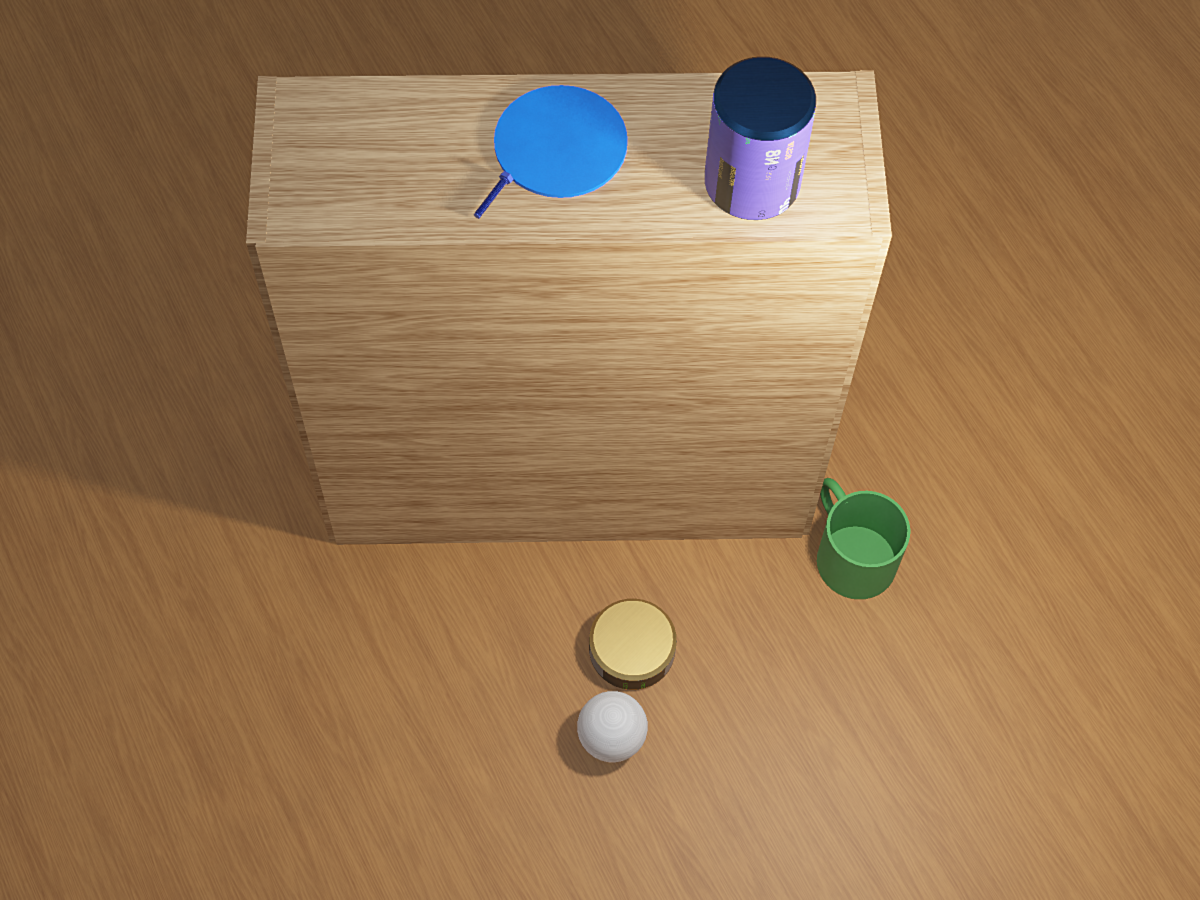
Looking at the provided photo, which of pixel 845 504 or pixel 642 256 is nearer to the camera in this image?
pixel 642 256

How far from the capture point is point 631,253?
4.721 feet

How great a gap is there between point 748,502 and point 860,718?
0.774 ft

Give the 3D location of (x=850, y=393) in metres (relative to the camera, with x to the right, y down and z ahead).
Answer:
(0.264, -0.060, 2.002)

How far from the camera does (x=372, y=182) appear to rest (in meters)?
1.447

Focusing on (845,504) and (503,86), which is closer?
(503,86)

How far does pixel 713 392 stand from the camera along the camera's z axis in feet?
5.387

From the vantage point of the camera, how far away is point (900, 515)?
1.855m

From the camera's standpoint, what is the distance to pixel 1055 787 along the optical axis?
1.814 m

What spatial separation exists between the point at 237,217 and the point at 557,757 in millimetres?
710

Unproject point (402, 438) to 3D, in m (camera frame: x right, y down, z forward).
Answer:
(-0.178, -0.010, 1.707)

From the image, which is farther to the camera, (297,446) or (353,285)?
(297,446)

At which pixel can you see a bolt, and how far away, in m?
(493,193), 1.435 m

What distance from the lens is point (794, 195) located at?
4.686 feet

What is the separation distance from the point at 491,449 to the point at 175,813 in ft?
1.512

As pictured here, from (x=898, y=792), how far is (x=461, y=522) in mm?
497

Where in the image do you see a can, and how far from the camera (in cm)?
(632,644), 183.5 cm

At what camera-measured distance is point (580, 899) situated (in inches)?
69.26

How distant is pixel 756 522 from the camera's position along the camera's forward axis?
1.889m
